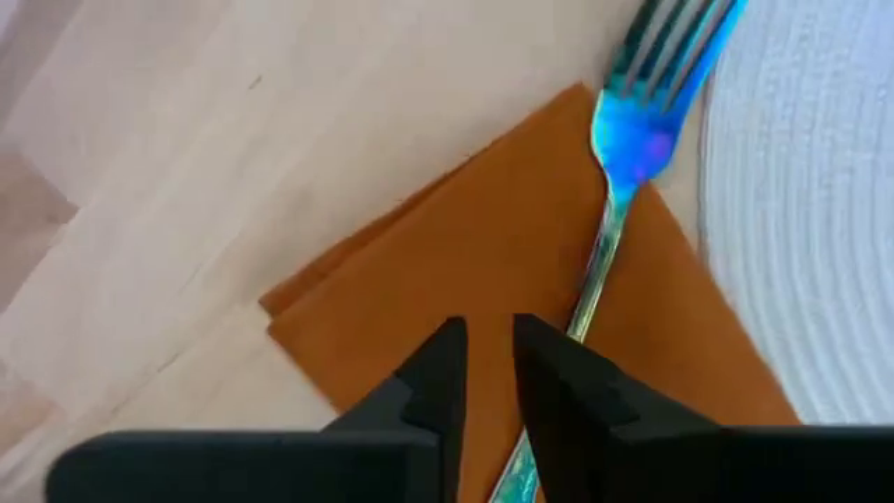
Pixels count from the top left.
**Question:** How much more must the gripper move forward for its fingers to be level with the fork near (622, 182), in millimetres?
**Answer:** 29 mm

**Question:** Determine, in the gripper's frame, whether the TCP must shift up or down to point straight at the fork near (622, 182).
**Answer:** up

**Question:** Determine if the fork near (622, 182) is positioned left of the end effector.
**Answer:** no

